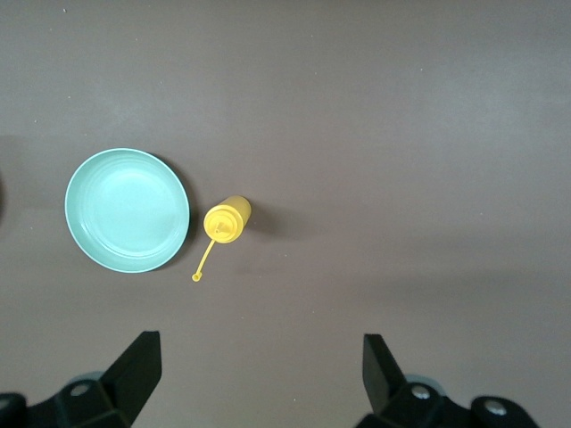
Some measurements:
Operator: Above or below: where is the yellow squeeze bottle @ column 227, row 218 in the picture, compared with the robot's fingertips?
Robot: above
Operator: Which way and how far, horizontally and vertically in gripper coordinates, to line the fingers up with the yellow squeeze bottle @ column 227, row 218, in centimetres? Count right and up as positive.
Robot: [-5.8, 2.7]
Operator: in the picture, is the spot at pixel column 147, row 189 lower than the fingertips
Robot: no
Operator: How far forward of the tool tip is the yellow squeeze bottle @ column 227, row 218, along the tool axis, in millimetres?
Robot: 249
